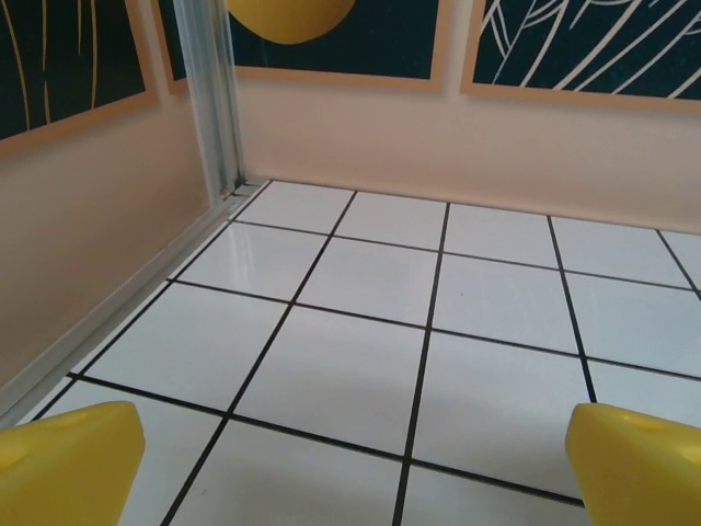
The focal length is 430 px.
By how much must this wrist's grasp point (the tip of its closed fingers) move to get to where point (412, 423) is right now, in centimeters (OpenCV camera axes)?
(3.3, 5.2, 14.1)

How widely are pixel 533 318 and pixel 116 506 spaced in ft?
0.933

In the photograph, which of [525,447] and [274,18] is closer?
[525,447]

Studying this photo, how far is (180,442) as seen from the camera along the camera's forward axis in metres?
0.223

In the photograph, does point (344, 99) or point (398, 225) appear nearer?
point (398, 225)

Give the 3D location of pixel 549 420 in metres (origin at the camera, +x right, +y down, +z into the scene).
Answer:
(0.111, 0.085, 0.237)

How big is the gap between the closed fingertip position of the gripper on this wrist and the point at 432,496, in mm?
136

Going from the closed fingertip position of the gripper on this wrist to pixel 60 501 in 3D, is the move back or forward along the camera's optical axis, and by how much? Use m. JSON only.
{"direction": "back", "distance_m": 0.024}

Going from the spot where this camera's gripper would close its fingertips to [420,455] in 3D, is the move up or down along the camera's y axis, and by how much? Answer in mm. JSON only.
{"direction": "down", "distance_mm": 62}

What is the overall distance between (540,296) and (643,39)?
249 millimetres

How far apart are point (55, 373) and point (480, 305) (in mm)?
289

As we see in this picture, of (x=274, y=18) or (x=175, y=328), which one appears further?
(x=274, y=18)

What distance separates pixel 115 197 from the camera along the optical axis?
0.371 metres

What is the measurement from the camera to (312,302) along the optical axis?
31.8cm

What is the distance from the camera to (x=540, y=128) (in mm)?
431

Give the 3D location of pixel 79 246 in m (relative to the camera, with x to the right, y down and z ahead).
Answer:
(-0.211, -0.015, 0.337)

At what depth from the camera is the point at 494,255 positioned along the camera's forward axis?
0.373m

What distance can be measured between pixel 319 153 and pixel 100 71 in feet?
0.769

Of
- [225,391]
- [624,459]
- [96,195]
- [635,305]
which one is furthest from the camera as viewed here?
[96,195]

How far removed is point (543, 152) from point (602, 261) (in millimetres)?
135

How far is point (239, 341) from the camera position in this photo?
0.284 metres

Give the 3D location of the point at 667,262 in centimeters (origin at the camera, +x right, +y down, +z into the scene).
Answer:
(27.4, -0.3, 36.8)

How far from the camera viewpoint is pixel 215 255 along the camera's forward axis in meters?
0.367

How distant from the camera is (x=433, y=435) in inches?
8.99

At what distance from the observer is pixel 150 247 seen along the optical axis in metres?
0.420

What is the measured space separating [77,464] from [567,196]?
1.600ft

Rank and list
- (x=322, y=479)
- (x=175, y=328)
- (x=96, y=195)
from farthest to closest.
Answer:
(x=96, y=195) → (x=175, y=328) → (x=322, y=479)
